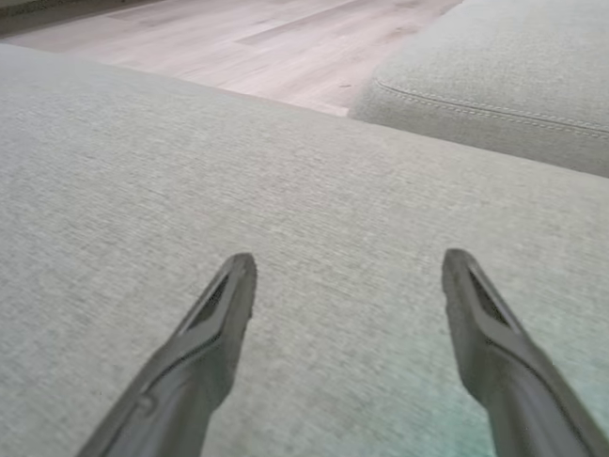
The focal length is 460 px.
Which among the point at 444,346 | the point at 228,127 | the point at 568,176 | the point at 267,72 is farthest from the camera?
the point at 267,72

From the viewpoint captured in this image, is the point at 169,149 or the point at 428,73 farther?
the point at 428,73

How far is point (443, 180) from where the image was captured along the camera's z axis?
20.1 cm

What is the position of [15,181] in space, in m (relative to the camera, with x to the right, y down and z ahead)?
(-0.120, -0.020, 0.201)

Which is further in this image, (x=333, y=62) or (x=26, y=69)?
(x=333, y=62)

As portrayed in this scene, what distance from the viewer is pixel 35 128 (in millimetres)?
250

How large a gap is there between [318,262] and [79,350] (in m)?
0.07

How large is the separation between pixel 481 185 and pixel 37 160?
7.81 inches

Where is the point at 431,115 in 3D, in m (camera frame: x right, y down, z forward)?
(0.115, -0.103, 0.412)

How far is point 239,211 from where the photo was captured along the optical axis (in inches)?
6.99

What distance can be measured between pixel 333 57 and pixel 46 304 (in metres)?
1.55

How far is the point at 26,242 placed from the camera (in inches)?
6.51

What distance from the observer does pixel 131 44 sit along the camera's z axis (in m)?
1.71

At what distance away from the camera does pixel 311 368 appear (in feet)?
0.39

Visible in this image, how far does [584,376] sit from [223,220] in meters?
0.12

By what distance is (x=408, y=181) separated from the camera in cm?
19.9

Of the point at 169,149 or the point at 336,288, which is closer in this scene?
the point at 336,288

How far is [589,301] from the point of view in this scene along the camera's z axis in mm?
136

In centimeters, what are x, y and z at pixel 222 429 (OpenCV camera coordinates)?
(-1.8, 4.5, 10.6)

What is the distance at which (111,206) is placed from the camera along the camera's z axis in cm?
18.2

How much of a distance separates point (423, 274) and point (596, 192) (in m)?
0.10

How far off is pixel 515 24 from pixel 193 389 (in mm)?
549

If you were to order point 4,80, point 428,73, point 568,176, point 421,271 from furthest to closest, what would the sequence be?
point 428,73, point 4,80, point 568,176, point 421,271
